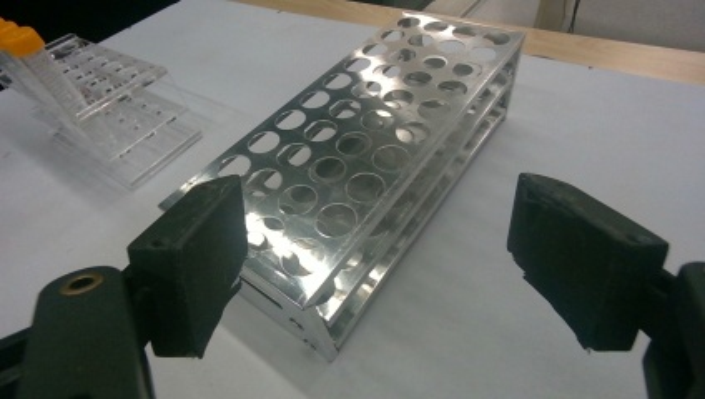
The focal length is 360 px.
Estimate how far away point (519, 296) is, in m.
0.209
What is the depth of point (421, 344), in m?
0.197
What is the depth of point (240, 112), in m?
0.363
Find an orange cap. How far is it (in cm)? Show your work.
Position in the image: (20, 40)
Edge pixels: (22, 27), (22, 55)
Size in pixels = 55 - 27 = 28 px
Real size ≈ 1.9 cm
Depth = focal length · real size / size in pixels = 360 · 1.9 / 28 = 24.4 cm
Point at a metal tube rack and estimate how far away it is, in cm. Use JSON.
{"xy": [351, 163], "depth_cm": 18.8}
